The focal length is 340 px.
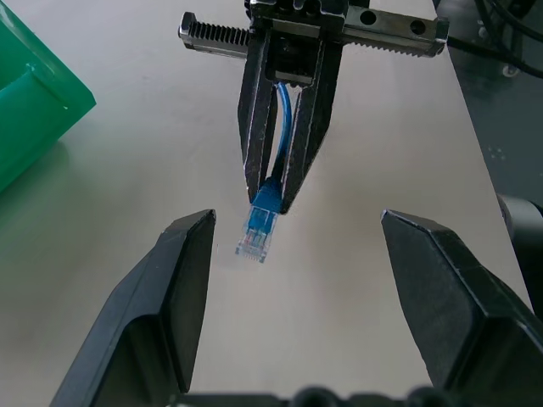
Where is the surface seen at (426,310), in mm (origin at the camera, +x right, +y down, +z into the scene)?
(36, 25, 78)

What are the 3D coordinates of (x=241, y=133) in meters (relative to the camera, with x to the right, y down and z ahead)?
(-0.012, -0.030, 0.139)

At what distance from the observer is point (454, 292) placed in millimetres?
67

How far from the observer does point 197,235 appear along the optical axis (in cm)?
8.3

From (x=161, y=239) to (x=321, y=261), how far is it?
0.312 feet

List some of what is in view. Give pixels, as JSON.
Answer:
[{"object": "blue cable", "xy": [260, 222]}]

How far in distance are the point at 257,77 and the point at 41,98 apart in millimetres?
100

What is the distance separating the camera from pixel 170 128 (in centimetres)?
20.7

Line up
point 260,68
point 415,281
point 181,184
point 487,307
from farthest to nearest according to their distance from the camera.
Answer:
1. point 181,184
2. point 260,68
3. point 415,281
4. point 487,307

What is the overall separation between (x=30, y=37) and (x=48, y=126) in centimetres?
4.7

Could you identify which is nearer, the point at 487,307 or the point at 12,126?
the point at 487,307

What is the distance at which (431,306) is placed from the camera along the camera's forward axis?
75mm

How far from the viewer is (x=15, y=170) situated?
14.0cm

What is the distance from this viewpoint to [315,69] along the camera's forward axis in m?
0.14

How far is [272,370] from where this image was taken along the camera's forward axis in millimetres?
130

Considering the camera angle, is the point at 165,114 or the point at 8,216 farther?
the point at 165,114

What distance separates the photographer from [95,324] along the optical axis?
0.06 m

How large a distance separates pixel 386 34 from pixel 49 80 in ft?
0.51
